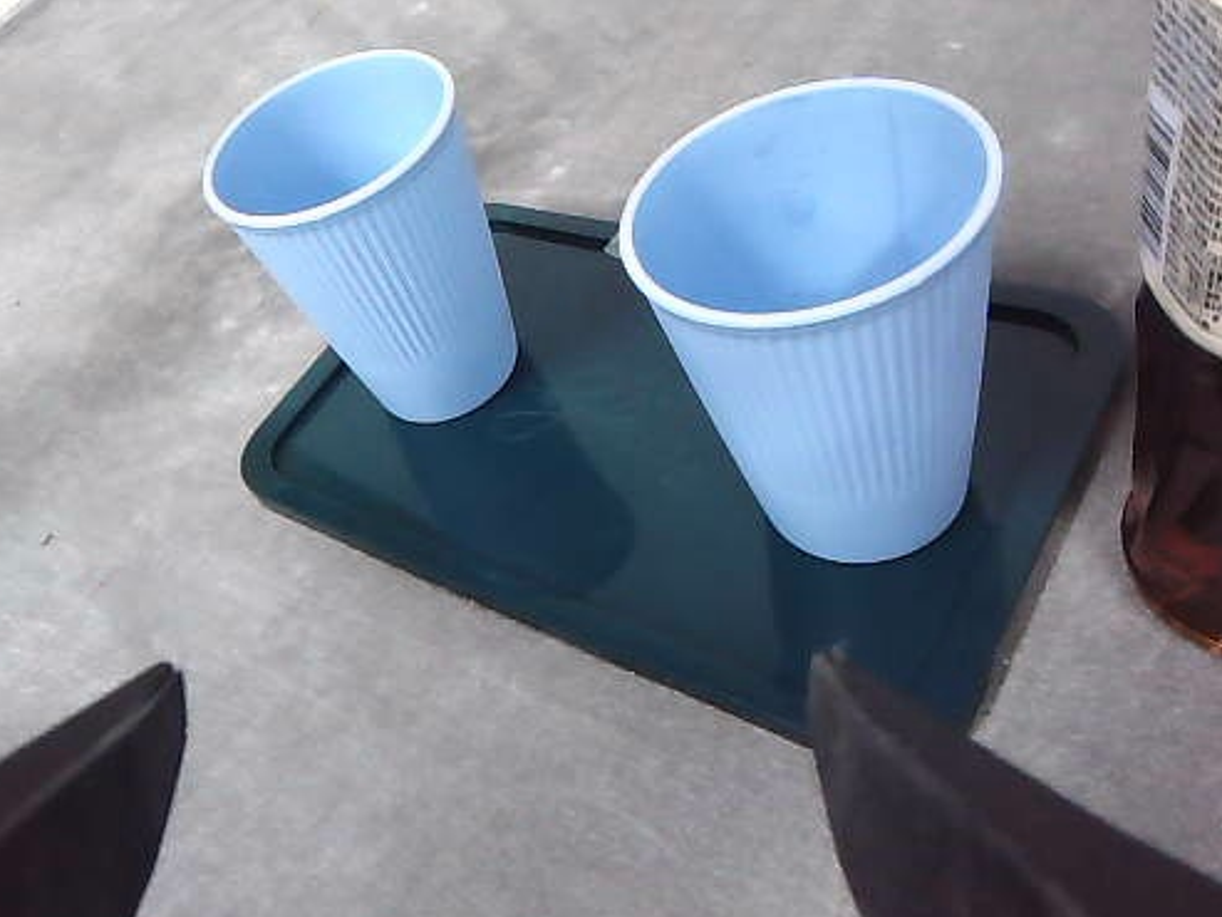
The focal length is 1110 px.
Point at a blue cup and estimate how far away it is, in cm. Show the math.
Position in the image: (809, 239)
Endpoints: (777, 529), (823, 83)
Span in pixels = sqrt((823 - 777)^2 + (529 - 83)^2) = 448 px
True span ≈ 11.8 cm
Distance from the camera = focal length * true span / span in pixels = 1110 * 11.8 / 448 = 29.2 cm
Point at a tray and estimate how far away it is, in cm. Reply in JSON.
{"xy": [583, 504], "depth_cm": 35.2}
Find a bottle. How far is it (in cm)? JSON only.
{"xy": [1195, 524], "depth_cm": 24.1}
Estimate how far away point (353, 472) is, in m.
0.397
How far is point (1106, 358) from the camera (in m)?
0.317
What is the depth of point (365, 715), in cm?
33.5
